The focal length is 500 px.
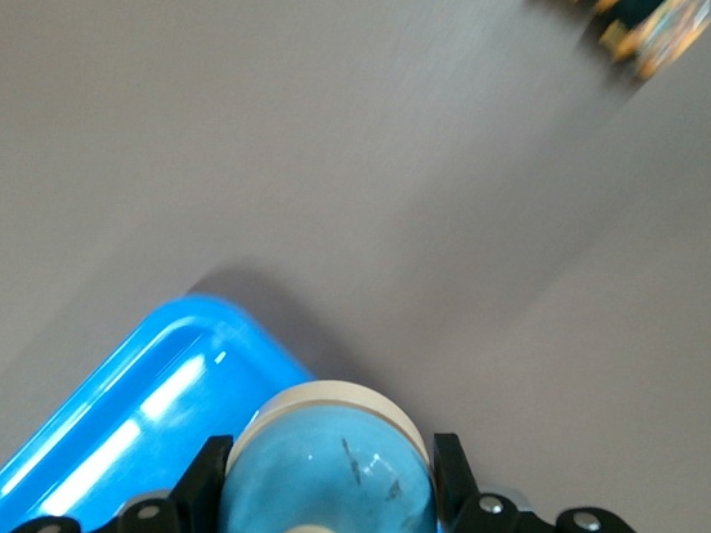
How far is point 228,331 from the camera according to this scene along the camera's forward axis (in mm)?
252

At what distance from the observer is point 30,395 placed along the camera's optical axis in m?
0.292

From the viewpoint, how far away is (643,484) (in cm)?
28.6

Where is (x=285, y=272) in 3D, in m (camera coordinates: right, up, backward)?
(-0.039, -0.003, -0.280)

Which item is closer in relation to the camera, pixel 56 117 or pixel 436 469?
pixel 436 469

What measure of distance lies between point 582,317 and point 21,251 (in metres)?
0.319

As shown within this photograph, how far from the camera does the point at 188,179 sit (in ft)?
0.904

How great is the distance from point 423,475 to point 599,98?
0.227 meters

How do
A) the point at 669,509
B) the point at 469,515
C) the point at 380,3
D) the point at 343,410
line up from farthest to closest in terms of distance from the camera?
the point at 669,509
the point at 380,3
the point at 343,410
the point at 469,515

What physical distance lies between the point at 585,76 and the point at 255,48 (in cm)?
17.6

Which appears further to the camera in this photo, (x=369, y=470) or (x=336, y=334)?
(x=336, y=334)

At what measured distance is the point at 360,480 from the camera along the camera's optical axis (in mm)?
118

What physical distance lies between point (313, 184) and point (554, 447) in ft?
0.672

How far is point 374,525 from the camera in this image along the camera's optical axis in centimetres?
11.5

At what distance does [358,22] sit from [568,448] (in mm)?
266

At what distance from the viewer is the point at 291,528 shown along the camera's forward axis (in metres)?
0.113

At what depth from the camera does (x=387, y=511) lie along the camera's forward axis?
4.62 inches

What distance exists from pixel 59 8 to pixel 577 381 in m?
0.350

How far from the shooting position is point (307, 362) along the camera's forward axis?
28.5cm

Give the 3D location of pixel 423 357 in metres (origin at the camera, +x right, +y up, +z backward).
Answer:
(0.039, -0.052, -0.282)

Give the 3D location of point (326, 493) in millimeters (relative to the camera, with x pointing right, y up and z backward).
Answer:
(-7, -53, -116)

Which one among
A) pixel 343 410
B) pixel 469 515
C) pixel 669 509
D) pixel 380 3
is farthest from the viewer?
pixel 669 509
